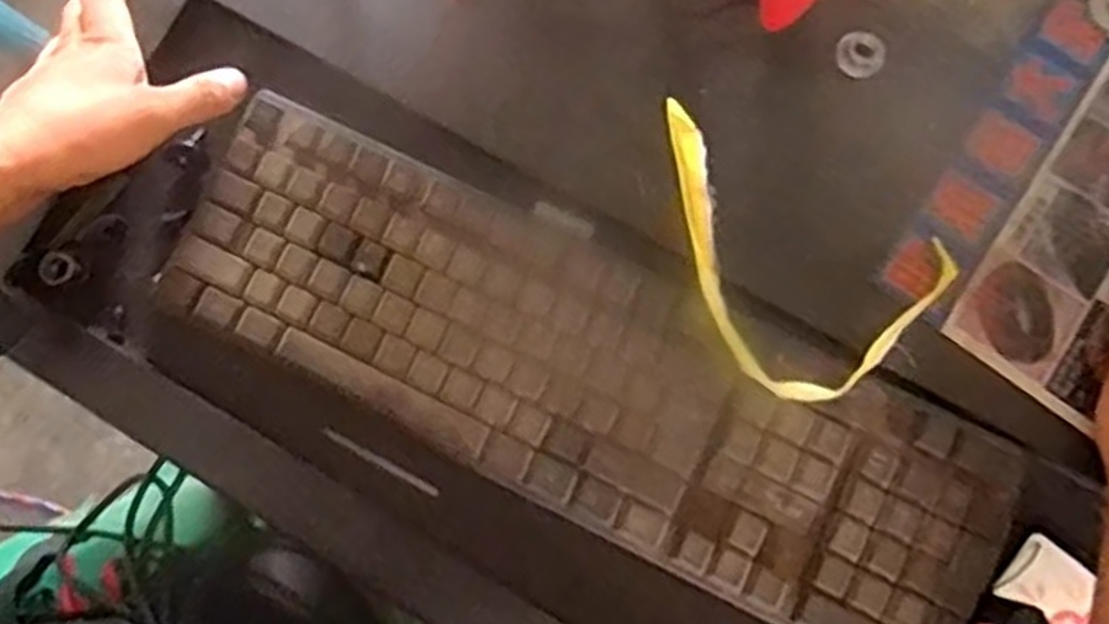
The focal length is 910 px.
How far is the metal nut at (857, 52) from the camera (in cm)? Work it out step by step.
Edge pixels: (834, 55), (886, 55)
Real size ≈ 2.8 cm
Apparent size = 886 - 834 = 52 px
Distance from the camera = focal length · real size / apparent size = 910 · 2.8 / 52 = 49.0 cm
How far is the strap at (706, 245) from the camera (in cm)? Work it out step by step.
Edge pixels: (666, 118), (959, 274)
Real size ≈ 16.6 cm
Apparent size = √((959 - 666)² + (274 - 118)²) = 332 px
Distance from the camera = focal length · real size / apparent size = 910 · 16.6 / 332 = 45.5 cm
